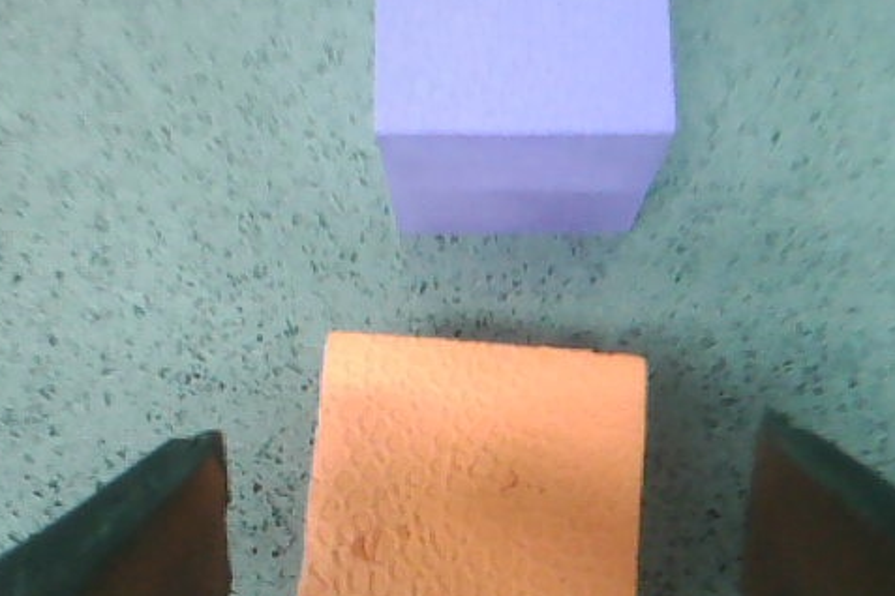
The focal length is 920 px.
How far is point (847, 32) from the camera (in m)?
0.258
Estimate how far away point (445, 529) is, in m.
0.160
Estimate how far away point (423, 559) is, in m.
0.158
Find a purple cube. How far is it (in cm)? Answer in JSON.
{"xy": [520, 47], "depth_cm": 18.8}
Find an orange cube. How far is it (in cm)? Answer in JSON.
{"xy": [473, 516], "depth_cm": 16.0}
